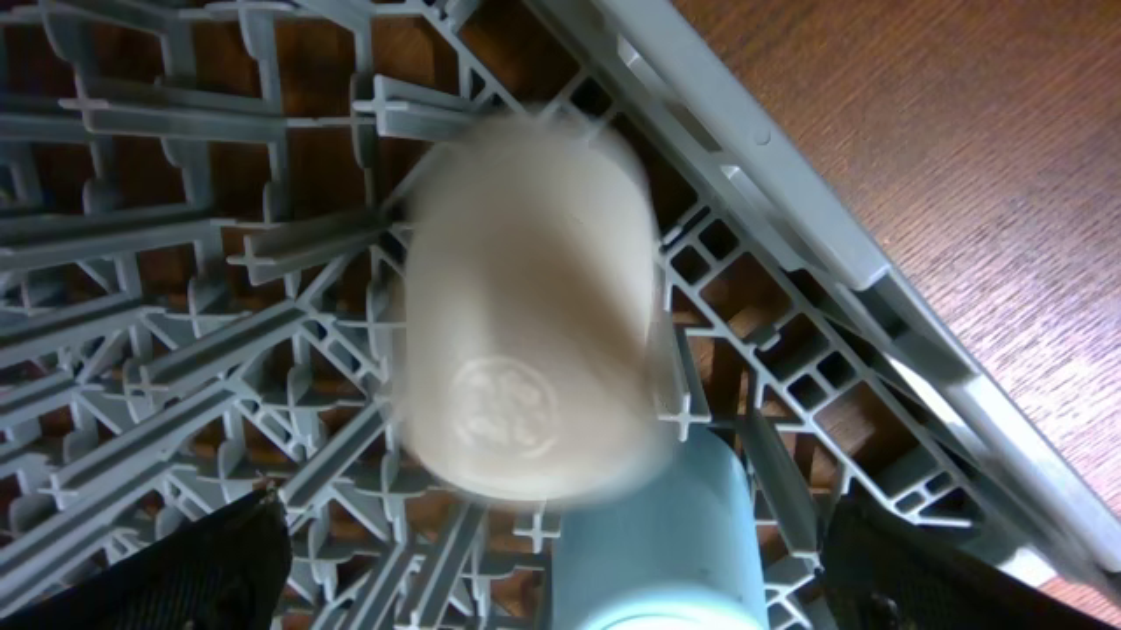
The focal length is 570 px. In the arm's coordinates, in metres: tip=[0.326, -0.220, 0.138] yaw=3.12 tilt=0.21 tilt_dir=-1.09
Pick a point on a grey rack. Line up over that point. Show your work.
Grey rack: at (160, 263)
Spot straight below the gripper: (575, 412)
Offset right in the picture ≈ -0.184 m
Offset up in the picture ≈ 0.019 m
Picture right, in the arm's axes = (cos(yaw), sin(yaw)) = (cos(3.12), sin(3.12)) = (-1.000, 0.022)
Picture up, in the arm's axes = (-sin(yaw), cos(yaw)) = (-0.022, -1.000)
Move = offset right * picture right + offset up * picture up = -0.184 * (-1.000, 0.022) + 0.019 * (-0.022, -1.000) = (0.184, -0.023) m
Target = tip + move = (0.326, -0.220) + (0.184, -0.023) = (0.510, -0.243) m
Distance to move = sqrt(0.184^2 + (-0.023)^2) = 0.185 m
Already lined up (within 0.02 m)? 0.185 >= 0.02, so no
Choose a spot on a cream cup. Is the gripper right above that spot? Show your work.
Cream cup: at (528, 315)
Spot straight below the gripper: (575, 412)
Offset right in the picture ≈ -0.012 m
Offset up in the picture ≈ 0.025 m
Picture right, in the arm's axes = (cos(yaw), sin(yaw)) = (cos(3.12), sin(3.12)) = (-1.000, 0.022)
Picture up, in the arm's axes = (-sin(yaw), cos(yaw)) = (-0.022, -1.000)
Move = offset right * picture right + offset up * picture up = -0.012 * (-1.000, 0.022) + 0.025 * (-0.022, -1.000) = (0.011, -0.025) m
Target = tip + move = (0.326, -0.220) + (0.011, -0.025) = (0.337, -0.245) m
Distance to move = sqrt(0.011^2 + (-0.025)^2) = 0.027 m
Lined up (within 0.02 m)? 0.027 >= 0.02, so no
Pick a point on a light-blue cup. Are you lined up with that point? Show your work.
Light-blue cup: at (657, 532)
Spot straight below the gripper: (575, 412)
Offset right in the picture ≈ 0.023 m
Offset up in the picture ≈ -0.039 m
Picture right, in the arm's axes = (cos(yaw), sin(yaw)) = (cos(3.12), sin(3.12)) = (-1.000, 0.022)
Picture up, in the arm's axes = (-sin(yaw), cos(yaw)) = (-0.022, -1.000)
Move = offset right * picture right + offset up * picture up = 0.023 * (-1.000, 0.022) + (-0.039) * (-0.022, -1.000) = (-0.022, 0.040) m
Target = tip + move = (0.326, -0.220) + (-0.022, 0.040) = (0.304, -0.180) m
Distance to move = sqrt((-0.022)^2 + 0.040^2) = 0.046 m
Lined up (within 0.02 m)? 0.046 >= 0.02, so no
